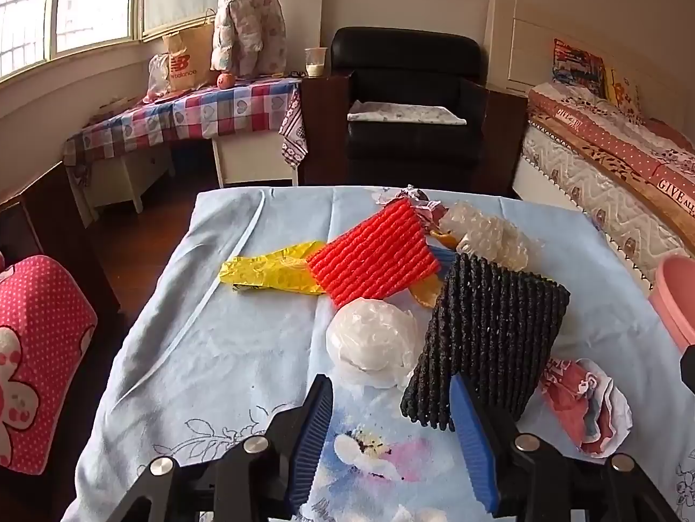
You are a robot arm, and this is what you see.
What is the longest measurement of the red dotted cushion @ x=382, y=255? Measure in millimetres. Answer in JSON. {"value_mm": 87}
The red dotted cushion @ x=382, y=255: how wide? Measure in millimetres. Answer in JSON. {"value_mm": 58}
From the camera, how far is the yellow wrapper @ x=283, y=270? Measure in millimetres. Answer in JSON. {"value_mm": 260}
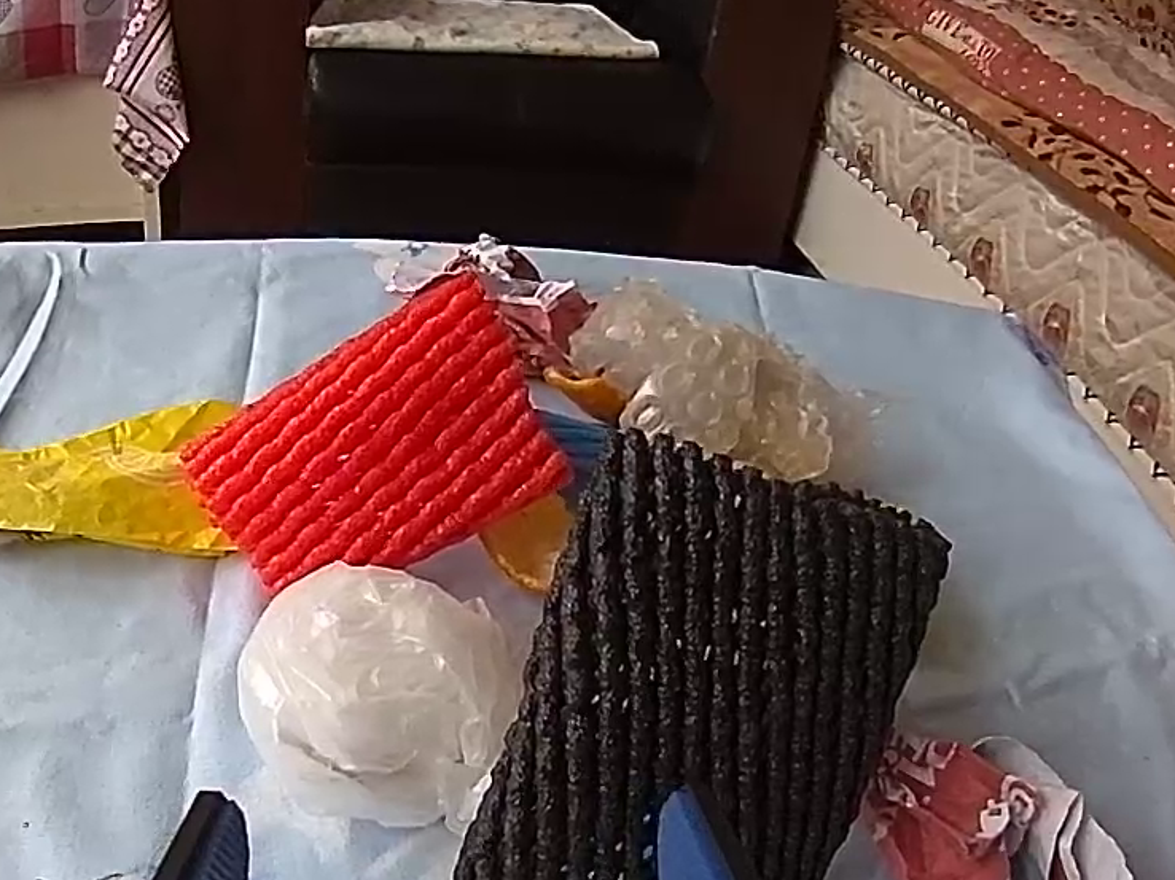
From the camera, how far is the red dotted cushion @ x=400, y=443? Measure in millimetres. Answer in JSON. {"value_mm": 250}
